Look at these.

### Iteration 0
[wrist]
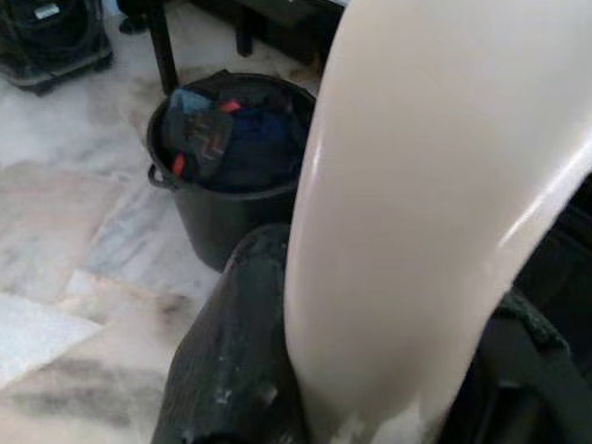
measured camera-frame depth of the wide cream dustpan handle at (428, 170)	2.9 inches
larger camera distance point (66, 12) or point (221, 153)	point (66, 12)
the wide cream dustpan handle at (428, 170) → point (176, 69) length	50.3 inches
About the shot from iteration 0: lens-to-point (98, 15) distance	45.9 inches
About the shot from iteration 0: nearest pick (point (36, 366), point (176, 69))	point (36, 366)

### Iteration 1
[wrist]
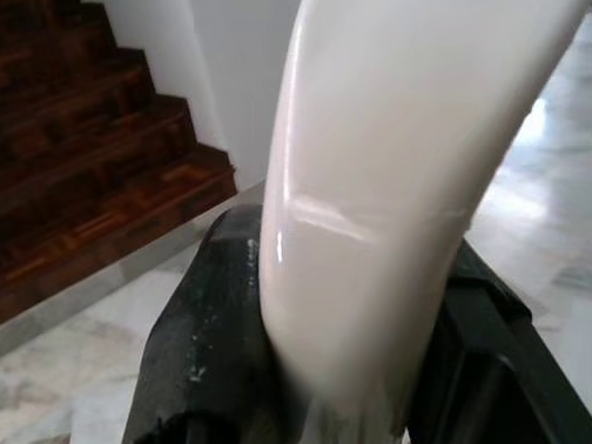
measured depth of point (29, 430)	40.2 inches
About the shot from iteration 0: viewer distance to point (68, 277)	34.7 inches
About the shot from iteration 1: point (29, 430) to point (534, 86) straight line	48.6 inches
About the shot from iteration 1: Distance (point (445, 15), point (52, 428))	47.3 inches
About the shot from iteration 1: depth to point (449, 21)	3.1 inches
